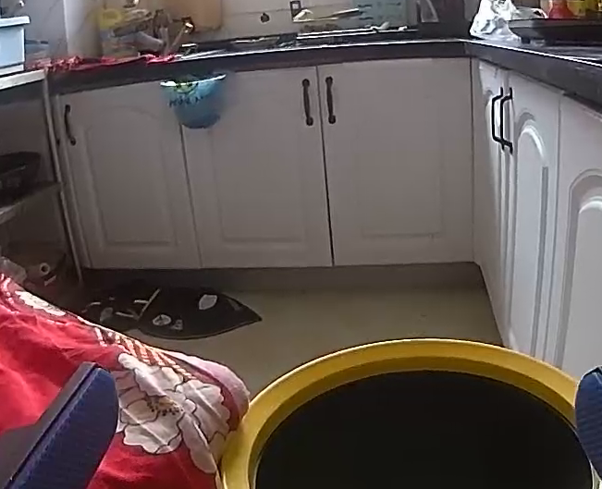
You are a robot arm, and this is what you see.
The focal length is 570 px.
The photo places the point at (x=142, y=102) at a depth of 5 ft.
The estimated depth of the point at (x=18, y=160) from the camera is 5 ft.
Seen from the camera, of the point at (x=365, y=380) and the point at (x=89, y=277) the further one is the point at (x=89, y=277).
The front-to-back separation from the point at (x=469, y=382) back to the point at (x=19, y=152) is 4 ft.
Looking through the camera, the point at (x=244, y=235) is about 6 ft away.
